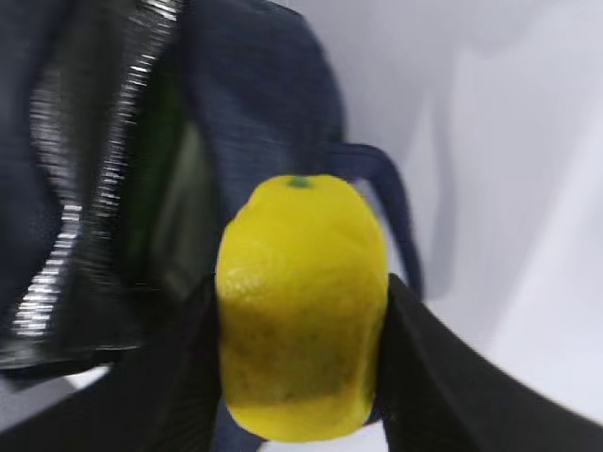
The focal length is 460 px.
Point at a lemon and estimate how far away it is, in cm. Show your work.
Pixel: (301, 306)
Edges: (219, 308), (385, 308)
Size in pixels = 385 - 219 = 166 px
True size ≈ 3.6 cm
Depth = focal length * true size / size in pixels = 460 * 3.6 / 166 = 10.0 cm
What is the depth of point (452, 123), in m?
0.268
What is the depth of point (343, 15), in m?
0.298
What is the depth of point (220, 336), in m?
0.101
